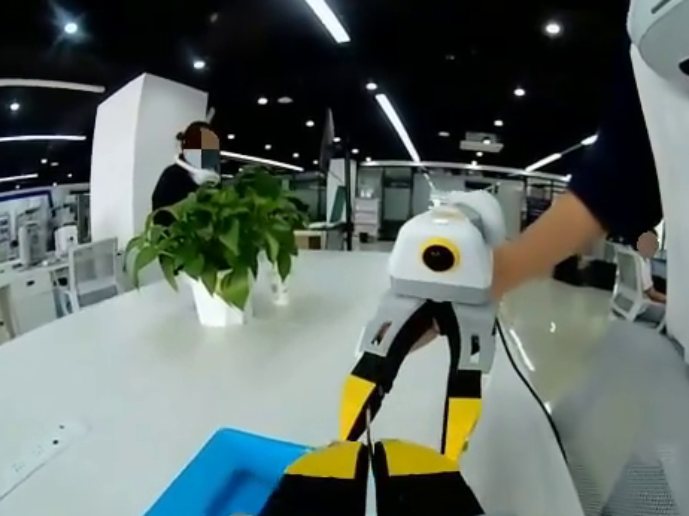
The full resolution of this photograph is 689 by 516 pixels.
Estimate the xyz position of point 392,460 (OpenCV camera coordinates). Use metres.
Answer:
(0.015, 0.064, 0.085)

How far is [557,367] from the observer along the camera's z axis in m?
1.919

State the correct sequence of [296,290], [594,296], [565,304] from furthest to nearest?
[594,296] → [565,304] → [296,290]

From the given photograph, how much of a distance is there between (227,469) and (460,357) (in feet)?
0.768

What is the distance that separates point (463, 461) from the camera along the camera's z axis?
25.7 cm

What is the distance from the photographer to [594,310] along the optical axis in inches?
122.85

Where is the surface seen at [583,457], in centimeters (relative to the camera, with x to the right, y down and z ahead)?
(25.9, 20.8, 21.4)

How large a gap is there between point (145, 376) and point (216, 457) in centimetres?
28.1

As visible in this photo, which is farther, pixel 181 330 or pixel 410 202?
pixel 410 202

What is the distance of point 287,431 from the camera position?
0.316 metres

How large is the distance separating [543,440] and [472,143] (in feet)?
18.604

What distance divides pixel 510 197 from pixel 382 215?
2.472m

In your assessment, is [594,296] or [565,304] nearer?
[565,304]

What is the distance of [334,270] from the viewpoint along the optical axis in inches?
49.57

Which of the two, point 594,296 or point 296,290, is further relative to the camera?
point 594,296

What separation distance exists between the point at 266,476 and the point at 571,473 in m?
0.319

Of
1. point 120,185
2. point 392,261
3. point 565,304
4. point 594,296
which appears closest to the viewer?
point 392,261

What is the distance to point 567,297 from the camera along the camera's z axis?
3738 millimetres

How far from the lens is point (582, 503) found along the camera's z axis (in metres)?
0.163

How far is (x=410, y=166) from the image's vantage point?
5.403m

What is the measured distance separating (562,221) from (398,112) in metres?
4.744

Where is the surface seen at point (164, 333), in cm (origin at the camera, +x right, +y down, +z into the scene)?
(-39.3, 14.9, 59.0)

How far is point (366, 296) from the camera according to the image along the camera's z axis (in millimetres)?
892
